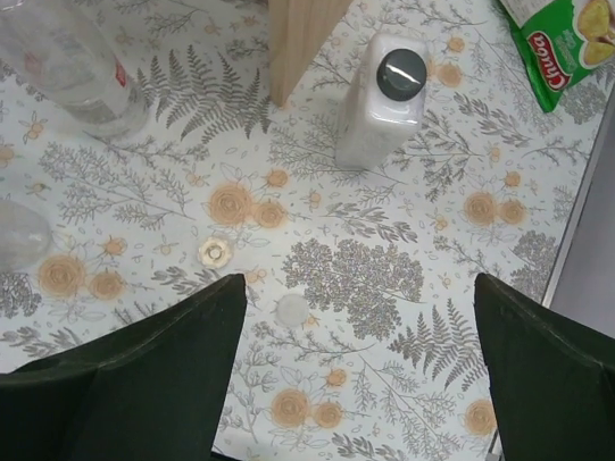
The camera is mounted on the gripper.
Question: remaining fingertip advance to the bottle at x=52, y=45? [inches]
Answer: Approx. 7 inches.

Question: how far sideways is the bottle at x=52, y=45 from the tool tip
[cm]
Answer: Something like 20 centimeters left.

